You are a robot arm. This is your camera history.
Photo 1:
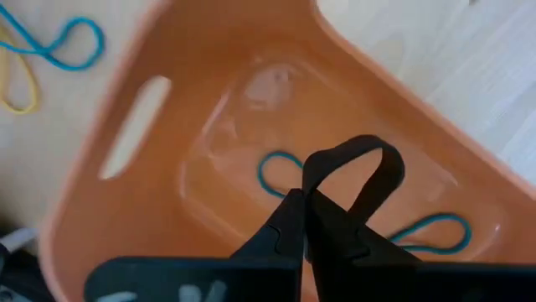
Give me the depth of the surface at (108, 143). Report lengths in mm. 91
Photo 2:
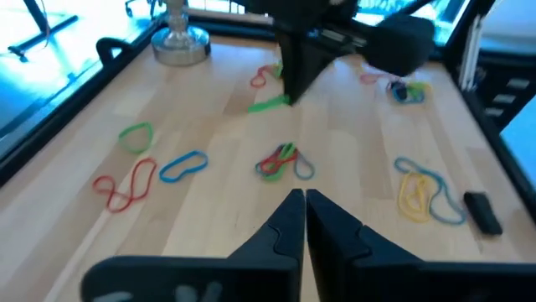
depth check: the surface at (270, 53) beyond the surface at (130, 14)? Nope
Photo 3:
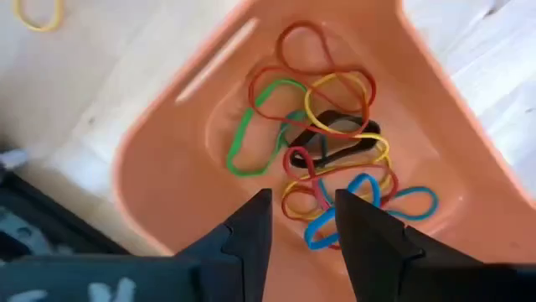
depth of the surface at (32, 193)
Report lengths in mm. 198
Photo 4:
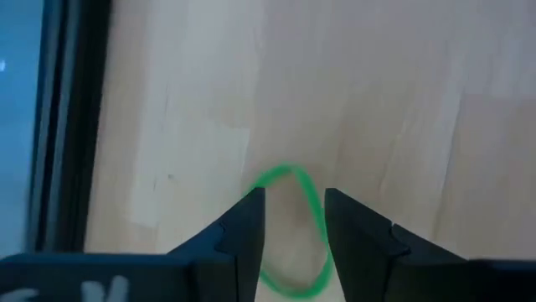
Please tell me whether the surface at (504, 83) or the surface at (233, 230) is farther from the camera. surface at (504, 83)
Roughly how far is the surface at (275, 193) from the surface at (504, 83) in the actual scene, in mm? 107
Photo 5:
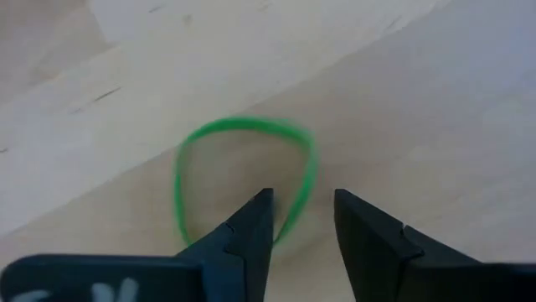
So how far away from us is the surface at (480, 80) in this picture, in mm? 112
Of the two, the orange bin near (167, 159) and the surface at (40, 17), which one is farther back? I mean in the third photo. surface at (40, 17)
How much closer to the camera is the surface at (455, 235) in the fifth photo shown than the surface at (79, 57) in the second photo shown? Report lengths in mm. 2182
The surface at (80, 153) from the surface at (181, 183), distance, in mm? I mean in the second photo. 168
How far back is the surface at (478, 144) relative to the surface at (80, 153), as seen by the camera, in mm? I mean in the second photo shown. 66
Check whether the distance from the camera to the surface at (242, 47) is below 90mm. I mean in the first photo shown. Nope
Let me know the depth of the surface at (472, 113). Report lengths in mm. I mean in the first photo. 143
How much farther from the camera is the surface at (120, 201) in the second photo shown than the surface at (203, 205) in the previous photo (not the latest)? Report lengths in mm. 204
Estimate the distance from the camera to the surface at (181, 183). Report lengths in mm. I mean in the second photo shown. 378
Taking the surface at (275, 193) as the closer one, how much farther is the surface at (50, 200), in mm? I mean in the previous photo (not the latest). 26
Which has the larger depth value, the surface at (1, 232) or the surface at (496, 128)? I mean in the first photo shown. surface at (1, 232)
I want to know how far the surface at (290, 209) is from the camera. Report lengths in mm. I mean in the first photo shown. 85
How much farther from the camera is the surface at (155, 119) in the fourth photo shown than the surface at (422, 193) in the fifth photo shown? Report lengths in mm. 45
